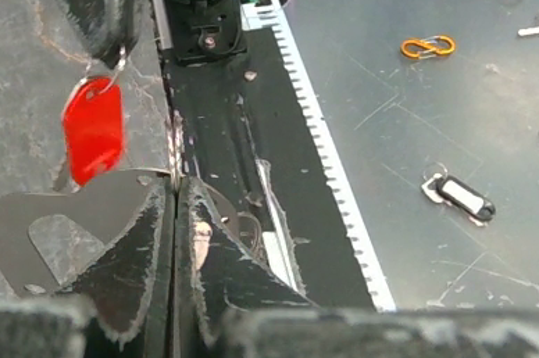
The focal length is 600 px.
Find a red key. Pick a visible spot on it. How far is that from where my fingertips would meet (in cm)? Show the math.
Where the fingertips would meet: pixel (176, 192), depth ≈ 14.9 cm
Red key: pixel (93, 129), depth ≈ 19.0 cm
Forward = object depth - fingertip depth = 19.0 - 14.9 = 4.1 cm
Right of the fingertips ≈ -2.7 cm
Down from the fingertips ≈ -1.5 cm
Straight-line distance = √(forward² + right² + down²) = √(4.1² + (-2.7)² + (-1.5)²) = 5.1 cm
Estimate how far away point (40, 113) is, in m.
0.546
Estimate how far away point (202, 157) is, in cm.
50.8
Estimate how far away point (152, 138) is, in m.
0.525
